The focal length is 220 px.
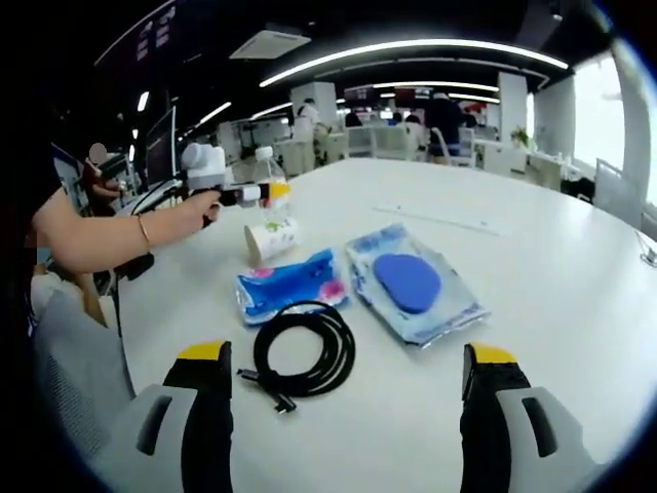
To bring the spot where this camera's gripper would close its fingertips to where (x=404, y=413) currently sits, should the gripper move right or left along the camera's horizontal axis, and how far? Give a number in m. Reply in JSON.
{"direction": "right", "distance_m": 0.041}

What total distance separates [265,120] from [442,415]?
19.753 ft

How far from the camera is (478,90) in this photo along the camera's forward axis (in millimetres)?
3523

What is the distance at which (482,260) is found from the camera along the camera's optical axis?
0.291 meters

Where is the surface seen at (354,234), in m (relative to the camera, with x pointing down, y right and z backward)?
(-0.028, 0.023, -0.398)

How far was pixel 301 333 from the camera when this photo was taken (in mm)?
225

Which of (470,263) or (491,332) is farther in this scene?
(470,263)

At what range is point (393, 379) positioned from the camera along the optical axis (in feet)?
0.555

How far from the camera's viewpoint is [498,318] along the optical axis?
0.653 ft

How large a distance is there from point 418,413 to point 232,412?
0.169 meters

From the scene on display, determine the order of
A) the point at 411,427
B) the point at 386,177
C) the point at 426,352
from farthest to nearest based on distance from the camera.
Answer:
1. the point at 386,177
2. the point at 426,352
3. the point at 411,427

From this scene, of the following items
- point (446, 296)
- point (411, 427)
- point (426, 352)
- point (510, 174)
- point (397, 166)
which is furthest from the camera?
point (510, 174)

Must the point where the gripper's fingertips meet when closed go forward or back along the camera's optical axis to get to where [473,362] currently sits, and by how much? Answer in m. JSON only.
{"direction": "back", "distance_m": 0.053}

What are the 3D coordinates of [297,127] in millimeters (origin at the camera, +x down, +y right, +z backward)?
(-1997, -737, -3099)

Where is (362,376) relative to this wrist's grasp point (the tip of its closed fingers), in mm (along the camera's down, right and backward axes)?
(62, 8, -49)

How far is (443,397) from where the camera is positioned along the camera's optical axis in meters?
0.143

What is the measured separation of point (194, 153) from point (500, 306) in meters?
0.465

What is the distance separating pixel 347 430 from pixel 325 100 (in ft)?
20.297

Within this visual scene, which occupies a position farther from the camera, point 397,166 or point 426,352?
point 397,166

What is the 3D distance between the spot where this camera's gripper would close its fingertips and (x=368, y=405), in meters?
0.082

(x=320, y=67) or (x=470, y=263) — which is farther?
(x=320, y=67)

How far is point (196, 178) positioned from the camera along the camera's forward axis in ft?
0.849

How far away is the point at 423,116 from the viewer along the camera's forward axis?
2.440 metres

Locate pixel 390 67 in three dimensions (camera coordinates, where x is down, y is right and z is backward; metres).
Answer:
(-4.632, 1.224, -3.951)

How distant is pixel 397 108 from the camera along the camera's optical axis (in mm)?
2702

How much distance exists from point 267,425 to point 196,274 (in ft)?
1.023

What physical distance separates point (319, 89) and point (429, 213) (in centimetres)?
586.5
